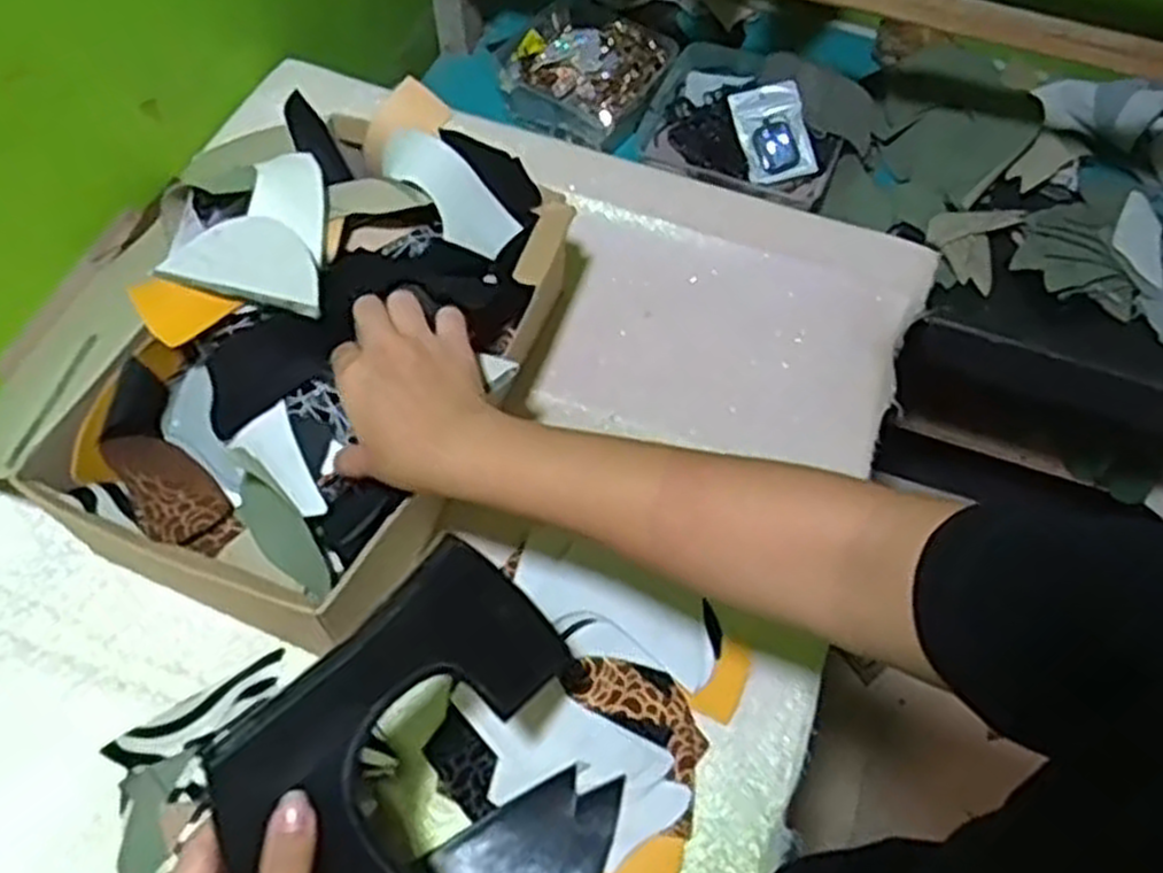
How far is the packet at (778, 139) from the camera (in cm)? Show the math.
Edges: (760, 86), (785, 182)
Real size ≈ 10.2 cm
Apparent size = √((785 − 760)² + (182 − 86)²) = 99 px
Focal length ≈ 920 px
Distance from the camera = focal length × real size ÷ apparent size = 920 × 10.2 ÷ 99 = 94.8 cm
